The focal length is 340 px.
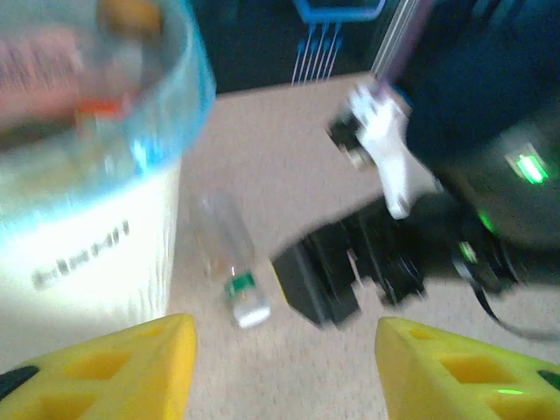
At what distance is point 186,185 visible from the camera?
1.685ft

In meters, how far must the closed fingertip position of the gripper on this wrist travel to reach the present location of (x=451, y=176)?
0.074

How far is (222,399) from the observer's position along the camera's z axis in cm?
33.9

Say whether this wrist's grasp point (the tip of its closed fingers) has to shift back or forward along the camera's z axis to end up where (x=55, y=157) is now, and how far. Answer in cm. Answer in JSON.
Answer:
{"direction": "forward", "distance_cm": 2.5}

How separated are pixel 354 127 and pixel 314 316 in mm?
118

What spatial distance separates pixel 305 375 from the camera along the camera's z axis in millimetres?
370

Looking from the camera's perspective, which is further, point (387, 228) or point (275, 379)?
point (275, 379)

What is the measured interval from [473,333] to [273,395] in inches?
11.10

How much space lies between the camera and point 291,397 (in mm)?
353

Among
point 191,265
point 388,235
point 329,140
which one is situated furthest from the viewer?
point 329,140

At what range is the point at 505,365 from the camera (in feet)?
0.211

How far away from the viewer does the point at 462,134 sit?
108 millimetres

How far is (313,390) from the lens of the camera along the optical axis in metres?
0.362

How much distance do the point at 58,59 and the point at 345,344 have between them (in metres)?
0.384

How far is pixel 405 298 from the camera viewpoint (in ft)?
0.653

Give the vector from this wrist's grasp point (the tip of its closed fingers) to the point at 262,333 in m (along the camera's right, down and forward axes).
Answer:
(-0.021, 0.109, 0.298)

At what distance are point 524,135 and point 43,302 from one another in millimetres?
209

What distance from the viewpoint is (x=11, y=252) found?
0.129m

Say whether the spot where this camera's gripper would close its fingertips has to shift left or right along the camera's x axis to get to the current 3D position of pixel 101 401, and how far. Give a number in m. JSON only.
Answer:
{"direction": "left", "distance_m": 0.030}

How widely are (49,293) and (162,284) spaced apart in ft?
0.485

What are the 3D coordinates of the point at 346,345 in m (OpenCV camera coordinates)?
(0.078, 0.161, 0.402)

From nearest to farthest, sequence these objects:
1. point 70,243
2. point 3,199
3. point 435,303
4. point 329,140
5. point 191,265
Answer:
1. point 3,199
2. point 70,243
3. point 191,265
4. point 435,303
5. point 329,140

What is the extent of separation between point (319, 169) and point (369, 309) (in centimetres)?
26.1

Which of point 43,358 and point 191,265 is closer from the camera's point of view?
point 43,358

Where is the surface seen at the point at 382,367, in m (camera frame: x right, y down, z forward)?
(0.027, 0.041, 0.088)

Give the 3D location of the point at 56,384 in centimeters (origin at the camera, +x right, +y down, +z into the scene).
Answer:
(-3.9, 3.0, 5.8)

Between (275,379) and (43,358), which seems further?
(275,379)
